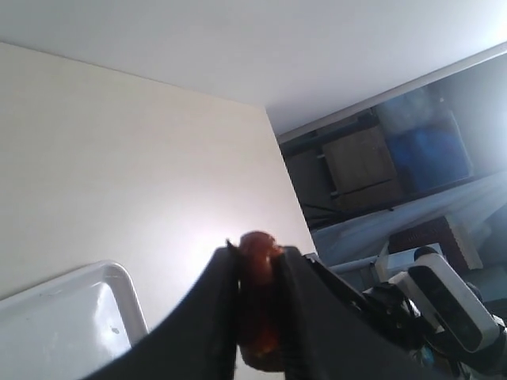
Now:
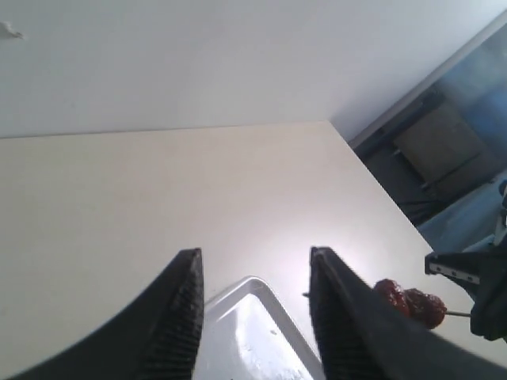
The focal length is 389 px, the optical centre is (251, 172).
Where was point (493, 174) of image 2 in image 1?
[394, 203]
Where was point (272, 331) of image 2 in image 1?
[114, 328]
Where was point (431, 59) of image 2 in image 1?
[380, 82]
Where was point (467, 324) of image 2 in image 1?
hidden
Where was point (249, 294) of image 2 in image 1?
[101, 281]
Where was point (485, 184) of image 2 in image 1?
[385, 209]
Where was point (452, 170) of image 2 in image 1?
[362, 188]
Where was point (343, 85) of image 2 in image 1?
[290, 77]
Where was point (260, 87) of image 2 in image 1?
[198, 47]
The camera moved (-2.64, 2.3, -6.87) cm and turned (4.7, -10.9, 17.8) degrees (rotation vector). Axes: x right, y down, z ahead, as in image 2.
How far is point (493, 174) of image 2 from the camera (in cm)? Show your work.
Same point in image 1: (394, 203)
Lens distortion: small
Corrected for the turn = (394, 203) rotated by (-4.7, 10.9, -17.8) degrees = (494, 177)
Shift in y = 177 - 174 = 3 px, too small to triangulate
Depth ≈ 224.7 cm
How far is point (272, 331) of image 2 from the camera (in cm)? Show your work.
Same point in image 1: (114, 328)
Lens distortion: small
Corrected for the turn = (114, 328) rotated by (-4.7, 10.9, -17.8) degrees = (246, 383)
Shift in y = 383 - 331 = 52 px
Pixels from centre = 383 - 172 = 211 px
Depth = (focal length * move down - pixels from centre * move ahead) / shift = (389 * 2.3 - 211 * (-6.87)) / 52 = (894.7 - (-1449.57)) / 52 = 2344.27 / 52 = 45.1 cm
